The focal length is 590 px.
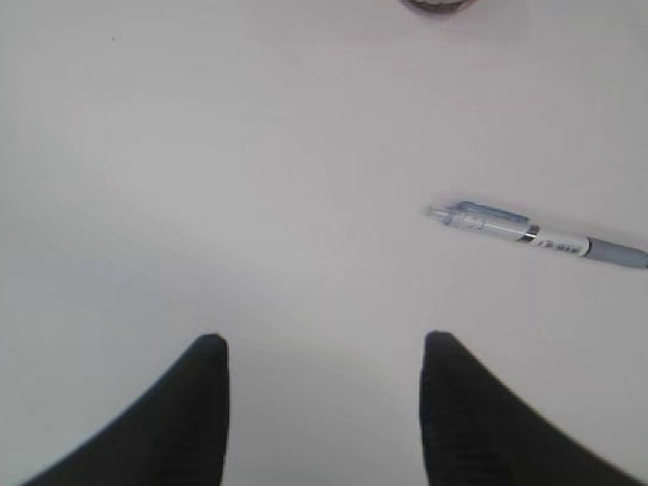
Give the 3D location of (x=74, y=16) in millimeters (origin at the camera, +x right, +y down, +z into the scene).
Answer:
(-116, -105, 272)

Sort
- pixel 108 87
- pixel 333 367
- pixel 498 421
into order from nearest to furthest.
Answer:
pixel 498 421, pixel 108 87, pixel 333 367

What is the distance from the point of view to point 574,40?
0.331 m

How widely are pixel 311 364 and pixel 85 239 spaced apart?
0.124 m

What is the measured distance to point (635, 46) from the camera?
1.114ft

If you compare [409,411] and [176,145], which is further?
[409,411]

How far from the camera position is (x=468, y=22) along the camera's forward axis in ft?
1.037

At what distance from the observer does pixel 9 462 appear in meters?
0.268

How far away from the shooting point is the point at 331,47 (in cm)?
29.9

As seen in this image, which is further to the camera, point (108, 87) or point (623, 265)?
point (623, 265)

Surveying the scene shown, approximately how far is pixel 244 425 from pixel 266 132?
14.3 cm

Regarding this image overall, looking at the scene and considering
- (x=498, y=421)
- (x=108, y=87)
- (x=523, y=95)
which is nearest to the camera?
(x=498, y=421)

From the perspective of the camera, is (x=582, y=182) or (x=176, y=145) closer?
(x=176, y=145)

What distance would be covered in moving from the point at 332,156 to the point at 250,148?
4.2 cm

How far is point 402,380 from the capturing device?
0.309 metres

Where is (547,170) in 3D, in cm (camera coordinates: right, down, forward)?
(12.2, -4.0, 32.8)

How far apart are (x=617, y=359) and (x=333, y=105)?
0.211 meters

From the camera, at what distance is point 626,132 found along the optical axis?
33.9 cm

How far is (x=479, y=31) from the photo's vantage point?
318 mm

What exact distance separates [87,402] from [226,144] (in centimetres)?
13.6

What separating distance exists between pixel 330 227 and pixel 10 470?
0.598 ft

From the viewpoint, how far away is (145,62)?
0.915 ft

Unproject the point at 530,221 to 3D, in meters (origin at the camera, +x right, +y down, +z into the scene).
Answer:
(0.112, -0.012, 0.326)
